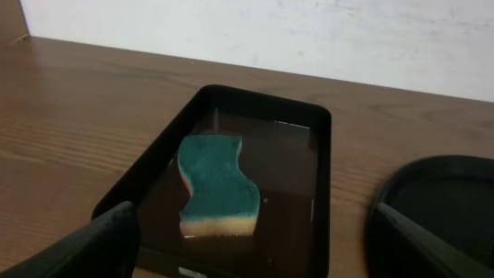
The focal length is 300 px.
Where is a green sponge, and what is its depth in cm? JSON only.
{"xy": [220, 212], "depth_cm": 25.9}
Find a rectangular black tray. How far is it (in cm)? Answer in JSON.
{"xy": [283, 126], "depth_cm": 43.9}
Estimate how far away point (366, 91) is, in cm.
57.3
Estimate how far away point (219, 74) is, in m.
0.570
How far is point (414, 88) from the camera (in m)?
0.598
